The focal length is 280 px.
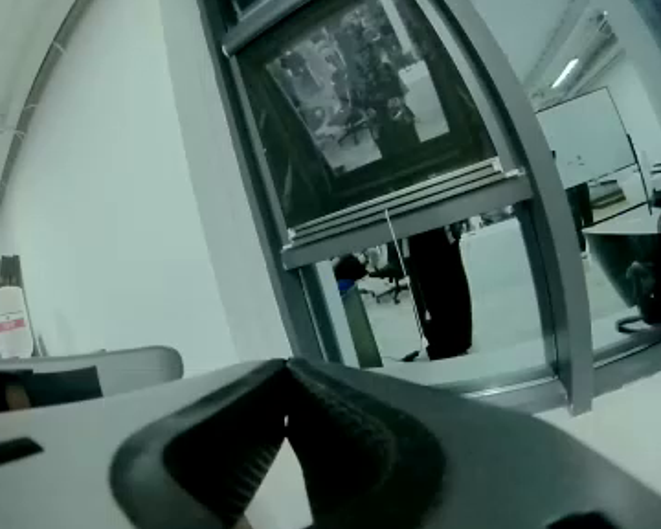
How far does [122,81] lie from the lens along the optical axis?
69.1 cm

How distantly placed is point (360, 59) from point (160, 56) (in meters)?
0.63

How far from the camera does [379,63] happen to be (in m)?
0.69

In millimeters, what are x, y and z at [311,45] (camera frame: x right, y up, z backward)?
(-40, 710, -737)

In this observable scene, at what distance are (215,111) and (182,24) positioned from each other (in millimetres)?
384

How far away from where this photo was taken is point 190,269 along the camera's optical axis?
682 millimetres

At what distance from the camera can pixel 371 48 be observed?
0.69m

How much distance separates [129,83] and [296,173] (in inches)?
27.10

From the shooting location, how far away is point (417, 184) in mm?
723

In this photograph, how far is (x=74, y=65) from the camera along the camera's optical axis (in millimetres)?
846

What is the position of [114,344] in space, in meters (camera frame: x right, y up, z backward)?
(-0.864, -0.361, -0.929)

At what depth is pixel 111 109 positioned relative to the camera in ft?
2.40

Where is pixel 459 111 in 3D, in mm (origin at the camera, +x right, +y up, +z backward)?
(356, 390, -648)

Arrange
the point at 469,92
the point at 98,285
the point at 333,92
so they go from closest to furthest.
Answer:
1. the point at 469,92
2. the point at 333,92
3. the point at 98,285

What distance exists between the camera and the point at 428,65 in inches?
25.42

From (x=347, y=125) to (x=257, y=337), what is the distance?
0.67 meters

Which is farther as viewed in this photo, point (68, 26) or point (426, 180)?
point (68, 26)

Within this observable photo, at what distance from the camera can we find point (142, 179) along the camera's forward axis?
705mm

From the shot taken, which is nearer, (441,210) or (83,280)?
(441,210)

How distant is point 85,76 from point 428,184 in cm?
153.7

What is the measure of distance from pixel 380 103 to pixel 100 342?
146.9cm

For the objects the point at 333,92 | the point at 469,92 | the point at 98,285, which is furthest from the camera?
the point at 98,285
